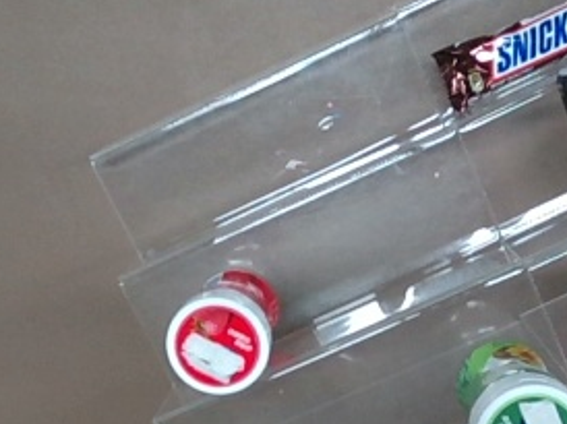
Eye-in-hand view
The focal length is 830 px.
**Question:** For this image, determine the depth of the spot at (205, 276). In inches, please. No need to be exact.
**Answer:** Roughly 23 inches

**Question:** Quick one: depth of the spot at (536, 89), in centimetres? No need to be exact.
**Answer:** Roughly 52 centimetres

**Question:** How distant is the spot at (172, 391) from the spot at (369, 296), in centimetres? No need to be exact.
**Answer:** Roughly 16 centimetres

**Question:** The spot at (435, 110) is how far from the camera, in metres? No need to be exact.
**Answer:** Roughly 0.56 metres

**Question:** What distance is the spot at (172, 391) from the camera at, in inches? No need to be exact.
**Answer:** Roughly 24 inches

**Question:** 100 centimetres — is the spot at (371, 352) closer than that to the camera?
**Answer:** Yes

